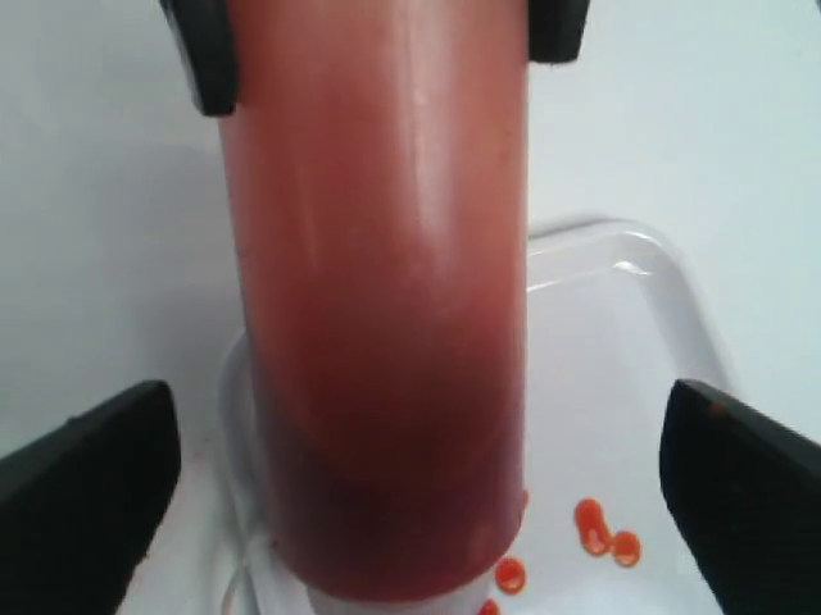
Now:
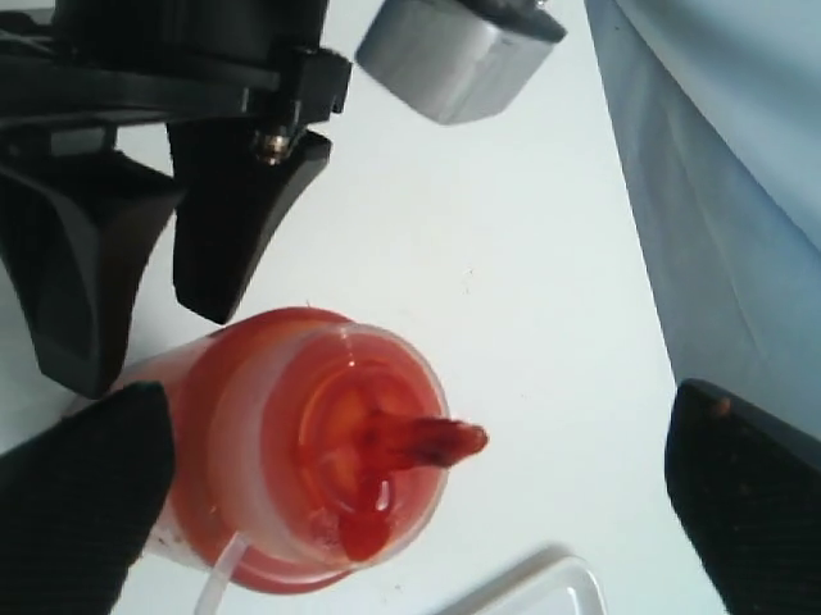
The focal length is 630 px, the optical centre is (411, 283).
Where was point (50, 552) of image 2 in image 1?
on the gripper
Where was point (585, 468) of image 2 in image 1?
[697, 154]
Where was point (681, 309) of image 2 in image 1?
out of view
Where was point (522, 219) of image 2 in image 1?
out of view
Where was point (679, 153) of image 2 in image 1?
out of view
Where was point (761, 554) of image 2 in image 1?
on the gripper
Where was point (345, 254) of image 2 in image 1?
out of view
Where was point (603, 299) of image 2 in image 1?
out of view
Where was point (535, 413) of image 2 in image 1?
[595, 76]
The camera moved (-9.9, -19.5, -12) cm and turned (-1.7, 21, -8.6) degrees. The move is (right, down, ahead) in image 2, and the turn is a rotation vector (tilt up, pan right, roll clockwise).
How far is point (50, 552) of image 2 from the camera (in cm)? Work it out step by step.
In image 1: it moves with the camera, so can't triangulate
Estimated depth ≈ 8.5 cm
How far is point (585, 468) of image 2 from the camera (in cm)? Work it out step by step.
In image 1: (697, 154)
Lens distortion: small
With the camera's turn undone = (697, 154) rotated by (1.7, -21, 8.6) degrees = (466, 171)
Shift in y = 171 − 468 = -297 px
Pixels from centre = 171 − 283 = -112 px
Depth = (focal length × move down − pixels from centre × move ahead) ÷ shift = (630 × (-19.5) − (-112) × (-12)) ÷ (-297) = (-12285 − 1344) ÷ (-297) = -13629 ÷ (-297) = 45.9 cm
